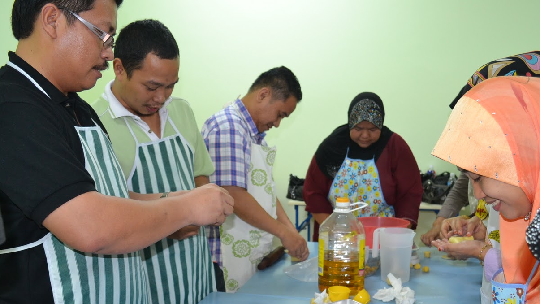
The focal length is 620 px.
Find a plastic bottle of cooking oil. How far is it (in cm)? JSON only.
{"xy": [342, 248], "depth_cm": 233.7}
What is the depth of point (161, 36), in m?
2.125
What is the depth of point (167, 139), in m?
2.301
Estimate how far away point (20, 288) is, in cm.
150.3
